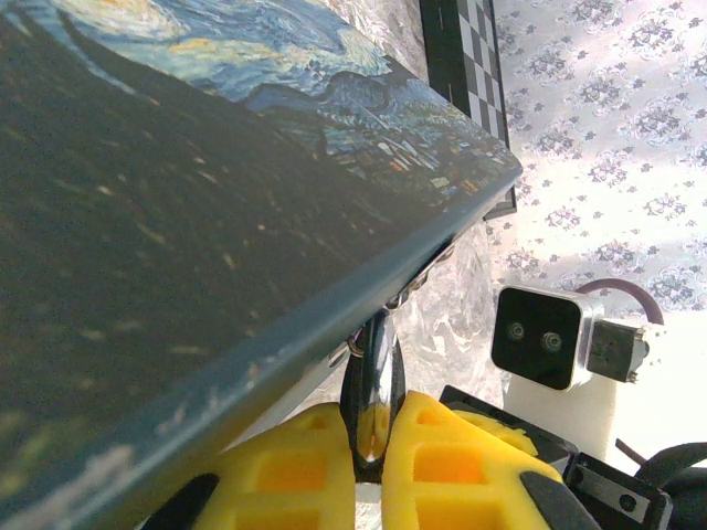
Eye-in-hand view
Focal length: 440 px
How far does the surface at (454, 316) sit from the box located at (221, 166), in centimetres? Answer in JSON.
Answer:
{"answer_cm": 44.5}
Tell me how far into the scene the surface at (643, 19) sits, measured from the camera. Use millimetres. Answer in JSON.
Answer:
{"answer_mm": 579}
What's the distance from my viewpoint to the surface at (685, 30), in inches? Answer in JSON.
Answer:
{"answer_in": 22.0}
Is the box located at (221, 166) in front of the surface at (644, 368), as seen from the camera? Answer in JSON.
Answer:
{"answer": true}
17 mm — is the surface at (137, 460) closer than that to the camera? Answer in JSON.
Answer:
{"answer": false}
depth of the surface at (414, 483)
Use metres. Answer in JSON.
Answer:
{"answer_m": 0.062}
